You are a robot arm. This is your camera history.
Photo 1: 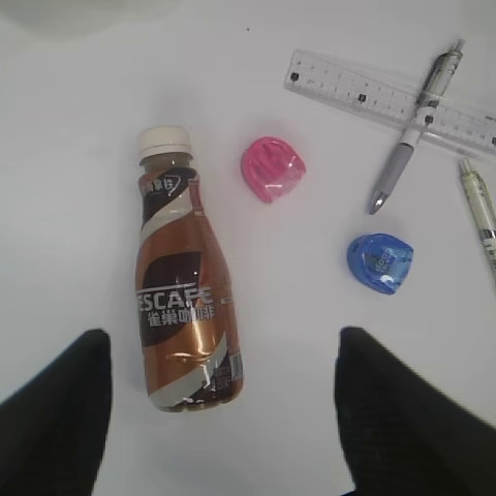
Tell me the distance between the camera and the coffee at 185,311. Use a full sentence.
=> From the lens, the coffee at 185,311 is about 27.9 centimetres away.
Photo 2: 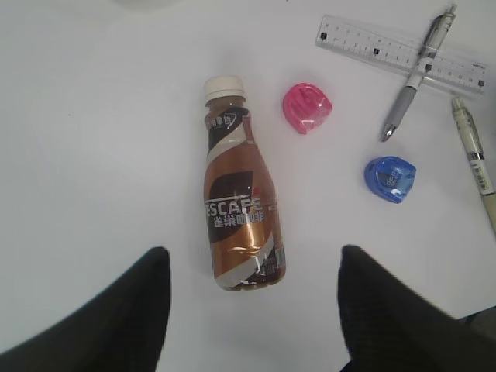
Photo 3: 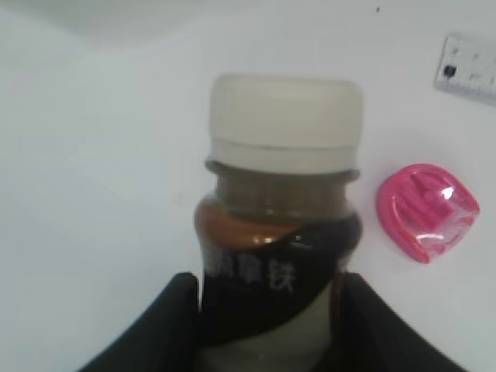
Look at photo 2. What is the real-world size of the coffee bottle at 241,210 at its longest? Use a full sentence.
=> The length of the coffee bottle at 241,210 is about 16.2 centimetres.
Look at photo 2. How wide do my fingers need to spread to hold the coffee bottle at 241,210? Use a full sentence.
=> The true width of the coffee bottle at 241,210 is 5.3 centimetres.
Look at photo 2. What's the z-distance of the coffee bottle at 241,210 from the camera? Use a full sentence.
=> The coffee bottle at 241,210 lies at roughly 27.8 centimetres from the camera.
